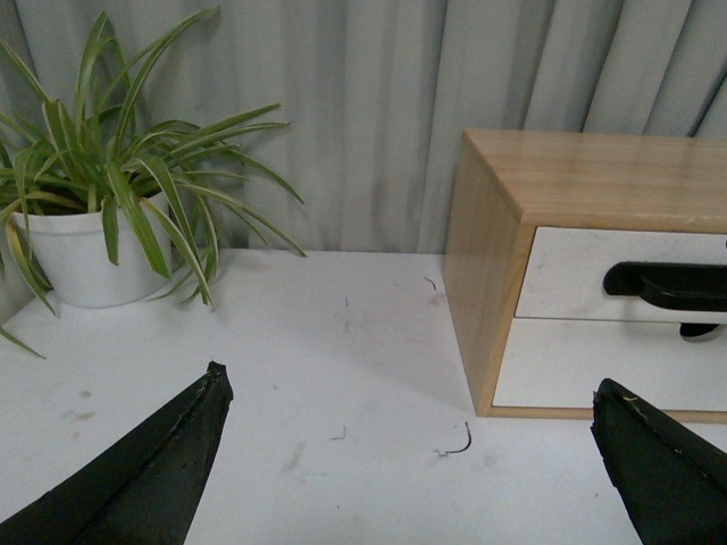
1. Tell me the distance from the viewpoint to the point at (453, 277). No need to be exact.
Approximately 56 centimeters.
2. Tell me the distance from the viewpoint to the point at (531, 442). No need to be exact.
Approximately 40 centimeters.
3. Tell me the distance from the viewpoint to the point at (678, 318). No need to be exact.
Approximately 36 centimeters.
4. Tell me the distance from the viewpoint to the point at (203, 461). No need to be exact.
Approximately 9 centimeters.
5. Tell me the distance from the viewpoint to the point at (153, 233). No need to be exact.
Approximately 51 centimeters.
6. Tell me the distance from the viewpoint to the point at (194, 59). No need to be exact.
Approximately 56 centimeters.
